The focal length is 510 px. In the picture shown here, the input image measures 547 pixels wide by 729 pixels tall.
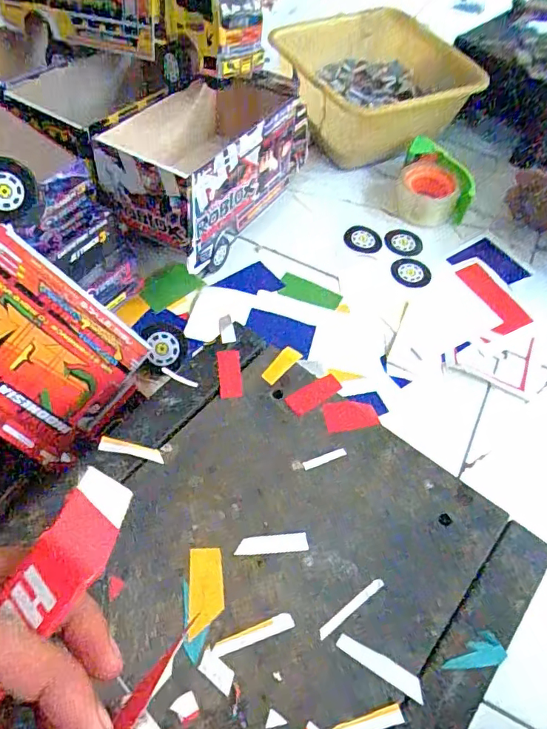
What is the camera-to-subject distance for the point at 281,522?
321 mm

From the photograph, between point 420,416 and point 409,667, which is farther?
point 420,416

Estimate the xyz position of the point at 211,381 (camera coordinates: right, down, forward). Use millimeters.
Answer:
(-46, 13, 373)

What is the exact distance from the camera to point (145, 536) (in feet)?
1.019

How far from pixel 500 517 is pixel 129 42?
65.4cm

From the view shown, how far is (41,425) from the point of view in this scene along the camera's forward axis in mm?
423

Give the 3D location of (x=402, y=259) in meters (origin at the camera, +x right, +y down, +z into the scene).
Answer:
(0.183, -0.149, 0.731)

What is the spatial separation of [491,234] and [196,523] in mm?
646

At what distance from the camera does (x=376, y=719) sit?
265mm

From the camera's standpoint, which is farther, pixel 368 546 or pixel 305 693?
pixel 368 546

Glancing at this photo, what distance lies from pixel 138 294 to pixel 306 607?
462 millimetres

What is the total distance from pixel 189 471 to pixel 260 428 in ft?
0.192

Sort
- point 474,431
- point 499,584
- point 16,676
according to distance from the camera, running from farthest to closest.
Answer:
point 474,431 > point 499,584 > point 16,676

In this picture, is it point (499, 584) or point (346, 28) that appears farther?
point (346, 28)

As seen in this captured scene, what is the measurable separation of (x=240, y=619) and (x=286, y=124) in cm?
58.1

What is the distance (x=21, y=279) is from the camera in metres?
0.403

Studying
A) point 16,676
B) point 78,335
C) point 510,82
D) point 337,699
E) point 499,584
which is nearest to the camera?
point 16,676

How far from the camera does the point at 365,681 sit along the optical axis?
0.276m

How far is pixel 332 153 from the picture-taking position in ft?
2.599

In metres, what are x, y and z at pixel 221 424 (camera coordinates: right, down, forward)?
(-0.037, 0.043, 0.357)

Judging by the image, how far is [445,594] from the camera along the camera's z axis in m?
0.304

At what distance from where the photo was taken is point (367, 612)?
29.6 centimetres
